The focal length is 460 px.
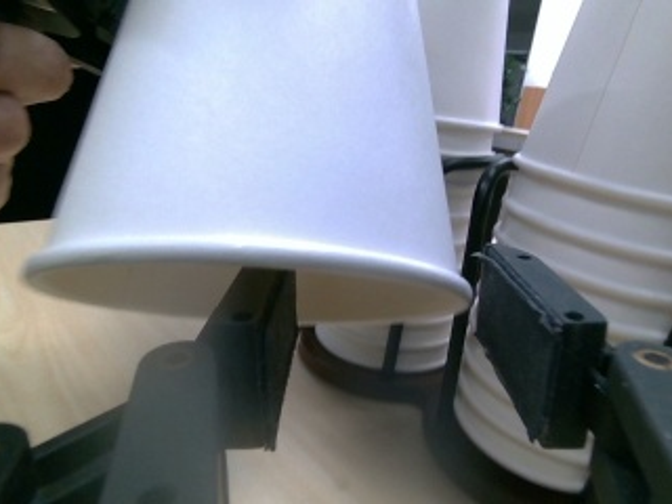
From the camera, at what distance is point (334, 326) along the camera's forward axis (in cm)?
25.6

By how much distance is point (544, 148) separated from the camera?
16.5 cm

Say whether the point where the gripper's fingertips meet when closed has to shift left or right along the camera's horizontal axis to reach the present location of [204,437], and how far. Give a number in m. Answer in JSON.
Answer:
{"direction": "left", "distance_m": 0.027}

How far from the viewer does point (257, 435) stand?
3.01 inches

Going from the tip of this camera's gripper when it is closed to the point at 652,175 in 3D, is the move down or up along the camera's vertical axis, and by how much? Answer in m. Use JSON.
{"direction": "up", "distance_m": 0.030}

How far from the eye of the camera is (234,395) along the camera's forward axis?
0.07 meters

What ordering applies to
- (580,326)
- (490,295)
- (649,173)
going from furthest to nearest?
(649,173)
(490,295)
(580,326)

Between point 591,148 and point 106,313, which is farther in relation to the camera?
point 106,313

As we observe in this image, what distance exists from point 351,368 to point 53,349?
0.16m

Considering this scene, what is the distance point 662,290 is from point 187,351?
0.15 metres

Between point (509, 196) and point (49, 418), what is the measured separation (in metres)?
0.22

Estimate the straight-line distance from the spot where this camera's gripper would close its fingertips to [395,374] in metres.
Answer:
0.14

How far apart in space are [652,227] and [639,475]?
0.10 m

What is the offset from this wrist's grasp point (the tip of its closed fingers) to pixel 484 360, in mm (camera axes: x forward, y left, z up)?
(75, -49, -38)

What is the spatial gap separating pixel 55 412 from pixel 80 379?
0.03 m

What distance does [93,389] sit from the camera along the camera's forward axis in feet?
0.74

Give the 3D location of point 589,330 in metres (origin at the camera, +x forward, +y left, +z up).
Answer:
(0.071, -0.040, -0.012)

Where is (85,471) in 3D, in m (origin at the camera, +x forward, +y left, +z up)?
(0.061, 0.033, -0.029)

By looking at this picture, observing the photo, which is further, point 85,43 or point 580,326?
point 85,43

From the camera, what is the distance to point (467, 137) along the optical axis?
20.5 centimetres

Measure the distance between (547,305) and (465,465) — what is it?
145 millimetres

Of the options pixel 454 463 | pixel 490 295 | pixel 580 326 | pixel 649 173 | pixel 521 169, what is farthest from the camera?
pixel 454 463

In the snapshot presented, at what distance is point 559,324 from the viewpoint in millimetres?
72

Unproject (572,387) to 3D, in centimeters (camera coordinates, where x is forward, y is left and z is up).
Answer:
(7.3, -3.9, -2.2)

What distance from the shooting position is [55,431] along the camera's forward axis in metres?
0.20

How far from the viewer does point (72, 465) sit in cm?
6.2

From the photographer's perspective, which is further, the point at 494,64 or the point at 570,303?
the point at 494,64
